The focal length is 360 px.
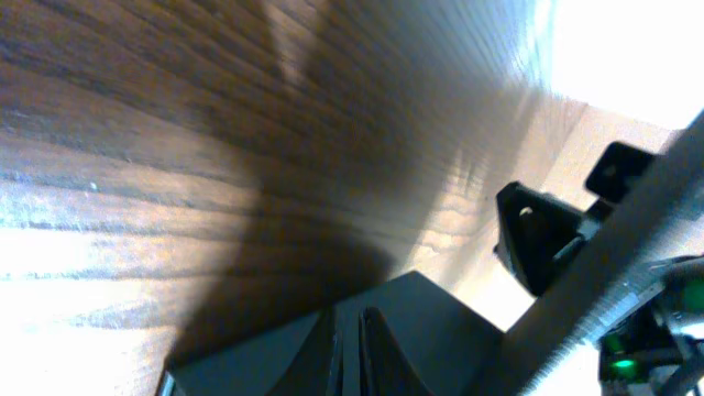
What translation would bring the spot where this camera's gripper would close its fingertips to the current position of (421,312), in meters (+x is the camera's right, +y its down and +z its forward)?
(0.042, 0.037, 0.125)

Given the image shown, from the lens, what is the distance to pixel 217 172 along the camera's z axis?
107 mm

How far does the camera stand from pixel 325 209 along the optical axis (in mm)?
163

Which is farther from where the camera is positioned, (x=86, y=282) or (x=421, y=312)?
(x=421, y=312)

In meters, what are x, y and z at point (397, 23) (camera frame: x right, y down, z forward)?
(0.017, -0.069, 0.141)

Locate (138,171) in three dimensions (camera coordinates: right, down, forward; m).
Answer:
(-0.054, -0.007, 0.088)

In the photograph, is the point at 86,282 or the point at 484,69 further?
the point at 484,69

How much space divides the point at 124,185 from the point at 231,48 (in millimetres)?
43

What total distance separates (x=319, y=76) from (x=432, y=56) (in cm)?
7.9

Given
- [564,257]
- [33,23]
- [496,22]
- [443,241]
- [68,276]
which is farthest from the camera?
[443,241]

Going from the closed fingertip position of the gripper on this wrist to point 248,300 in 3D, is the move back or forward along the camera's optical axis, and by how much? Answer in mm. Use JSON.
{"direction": "forward", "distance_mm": 54}

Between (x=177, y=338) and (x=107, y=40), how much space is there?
0.328 ft

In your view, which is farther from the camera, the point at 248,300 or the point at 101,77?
the point at 248,300

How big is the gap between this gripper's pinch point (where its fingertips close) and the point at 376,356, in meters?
0.030

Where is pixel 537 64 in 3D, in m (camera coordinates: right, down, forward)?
(0.170, -0.125, 0.331)

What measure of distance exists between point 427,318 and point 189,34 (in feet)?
0.634

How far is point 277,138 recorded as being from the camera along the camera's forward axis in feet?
0.392

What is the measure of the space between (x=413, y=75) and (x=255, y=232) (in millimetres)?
102

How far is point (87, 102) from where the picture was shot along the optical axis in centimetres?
7.3

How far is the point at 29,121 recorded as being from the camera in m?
0.067

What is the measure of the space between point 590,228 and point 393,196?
0.131 metres

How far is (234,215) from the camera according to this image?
4.75 inches

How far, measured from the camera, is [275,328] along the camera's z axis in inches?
7.02

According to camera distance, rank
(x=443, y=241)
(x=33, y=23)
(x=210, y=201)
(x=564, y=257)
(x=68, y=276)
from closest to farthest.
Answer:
(x=33, y=23) < (x=68, y=276) < (x=210, y=201) < (x=564, y=257) < (x=443, y=241)

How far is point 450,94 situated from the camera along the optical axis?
0.692 feet

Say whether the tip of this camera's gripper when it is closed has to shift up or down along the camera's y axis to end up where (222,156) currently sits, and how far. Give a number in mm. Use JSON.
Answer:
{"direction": "up", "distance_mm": 46}

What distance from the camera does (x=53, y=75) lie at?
67mm
